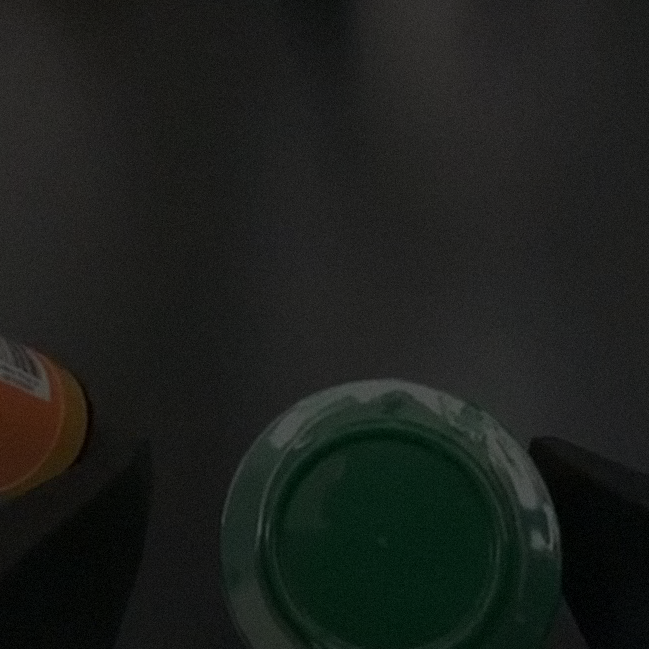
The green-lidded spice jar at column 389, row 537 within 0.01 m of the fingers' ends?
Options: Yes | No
No
